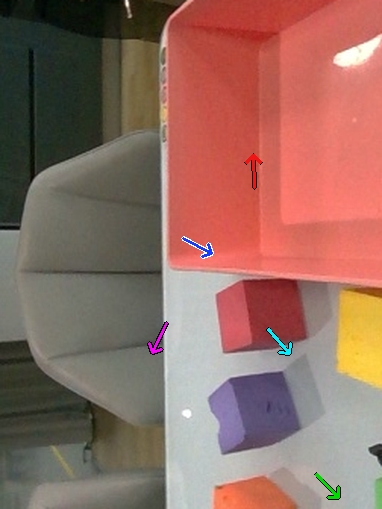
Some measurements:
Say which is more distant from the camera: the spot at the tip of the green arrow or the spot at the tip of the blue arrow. The spot at the tip of the blue arrow.
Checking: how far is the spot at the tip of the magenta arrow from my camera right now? Approx. 1070 mm.
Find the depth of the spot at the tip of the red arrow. Approx. 632 mm.
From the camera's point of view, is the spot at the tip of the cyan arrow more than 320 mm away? Yes.
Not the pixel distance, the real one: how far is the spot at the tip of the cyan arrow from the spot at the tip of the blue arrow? Approx. 127 mm.
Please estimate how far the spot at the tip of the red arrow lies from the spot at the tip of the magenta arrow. Approx. 534 mm.
